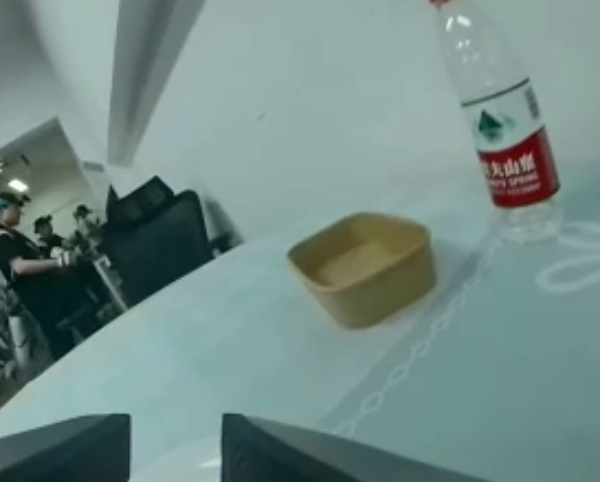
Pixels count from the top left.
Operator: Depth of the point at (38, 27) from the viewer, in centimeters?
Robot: 174.3
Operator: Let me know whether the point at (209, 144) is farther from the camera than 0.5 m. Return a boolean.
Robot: true
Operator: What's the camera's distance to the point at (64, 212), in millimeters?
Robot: 3369
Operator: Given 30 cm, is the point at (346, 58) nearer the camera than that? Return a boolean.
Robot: false
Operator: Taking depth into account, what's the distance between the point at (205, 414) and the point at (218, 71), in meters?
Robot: 0.940
